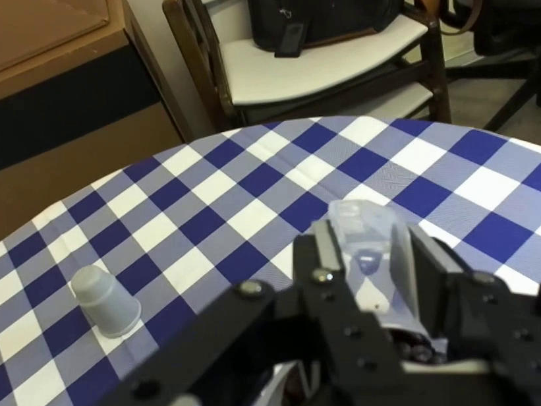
Input: does the point at column 302, row 306 exceed 9 cm in distance from the camera
Output: yes
Input: does the chair at pixel column 316, row 61 exceed 50 cm in distance from the camera
Output: yes
Input: does the point at column 273, row 95 exceed 230 cm in distance from the camera
Output: no
Input: does the point at column 325, row 28 exceed 200 cm in distance from the camera
Output: no
Input: does the point at column 215, row 112 exceed 200 cm in distance from the camera
Output: no
Input: does the point at column 72, row 377 exceed 26 cm in distance from the camera
Output: yes
Input: The point at column 283, row 62 or the point at column 355, row 259: which one is farther away from the camera?
Output: point at column 283, row 62
